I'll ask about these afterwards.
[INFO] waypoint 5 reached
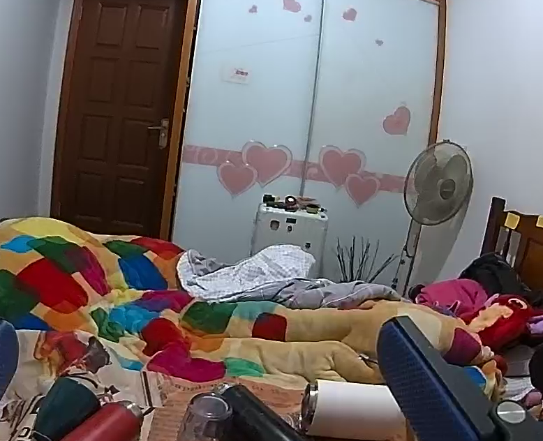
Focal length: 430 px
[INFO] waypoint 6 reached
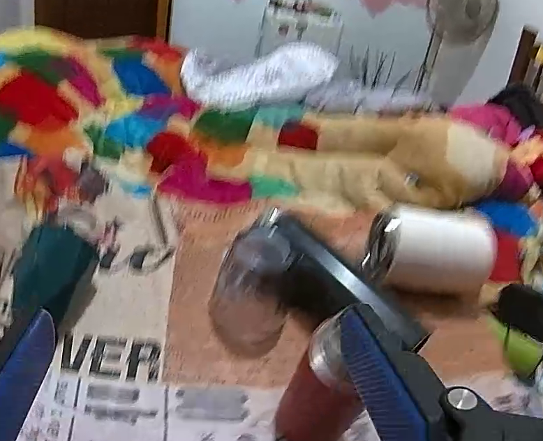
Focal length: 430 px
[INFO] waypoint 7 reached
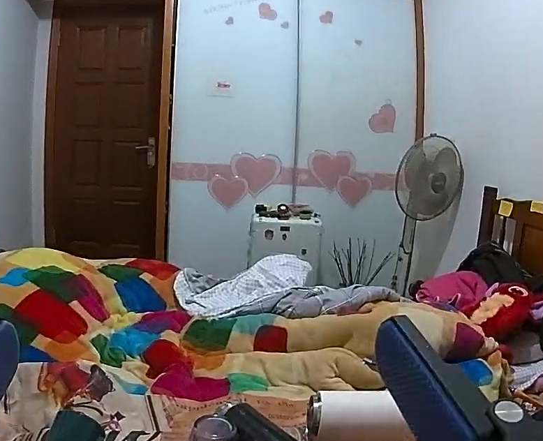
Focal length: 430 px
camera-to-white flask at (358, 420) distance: 55 centimeters
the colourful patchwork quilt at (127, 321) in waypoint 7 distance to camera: 111 centimeters
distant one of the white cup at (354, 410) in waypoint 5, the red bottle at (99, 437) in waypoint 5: the white cup
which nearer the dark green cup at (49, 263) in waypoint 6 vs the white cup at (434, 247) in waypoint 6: the dark green cup
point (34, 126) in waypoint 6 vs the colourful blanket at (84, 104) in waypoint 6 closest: point (34, 126) in waypoint 6
